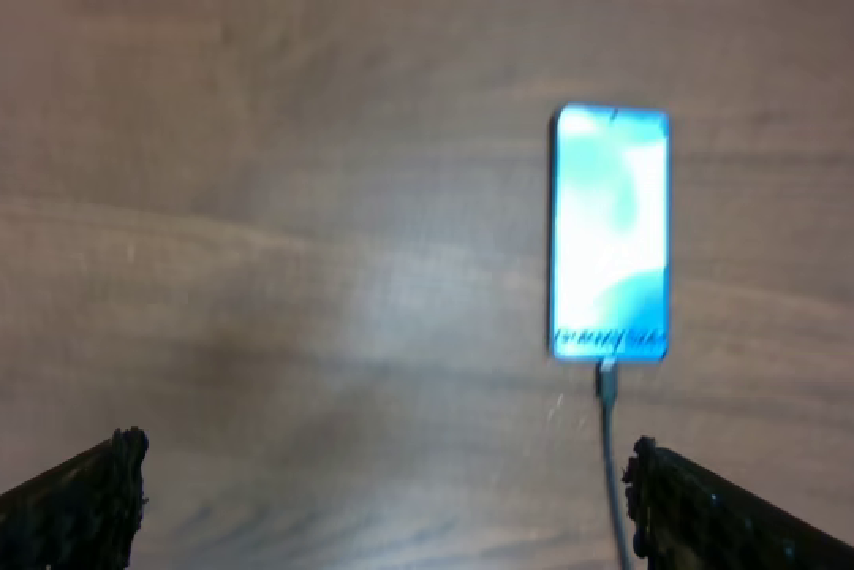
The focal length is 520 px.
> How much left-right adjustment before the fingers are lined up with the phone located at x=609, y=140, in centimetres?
right by 13.7
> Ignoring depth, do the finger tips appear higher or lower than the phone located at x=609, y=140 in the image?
lower
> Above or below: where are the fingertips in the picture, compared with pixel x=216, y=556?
above
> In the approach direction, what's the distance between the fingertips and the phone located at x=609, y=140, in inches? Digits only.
10.2
